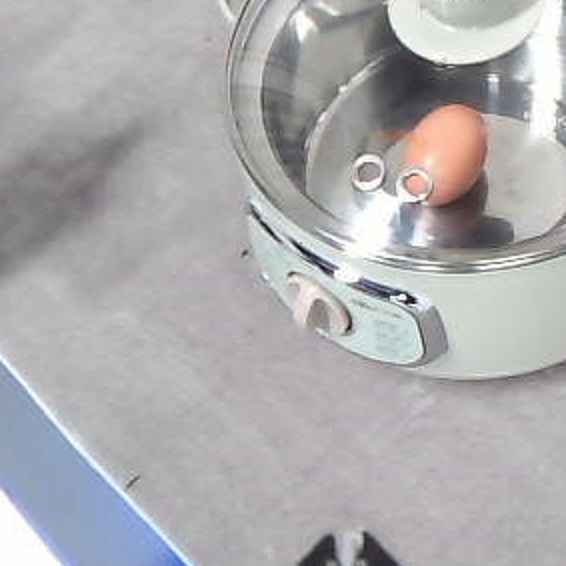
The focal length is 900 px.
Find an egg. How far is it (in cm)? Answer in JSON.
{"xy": [445, 147], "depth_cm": 46.0}
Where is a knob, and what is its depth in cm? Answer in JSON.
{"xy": [317, 311], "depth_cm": 43.7}
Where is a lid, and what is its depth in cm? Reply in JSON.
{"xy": [415, 97], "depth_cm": 53.9}
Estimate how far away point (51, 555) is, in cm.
50.5
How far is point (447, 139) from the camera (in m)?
0.459
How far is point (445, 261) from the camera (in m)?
0.385
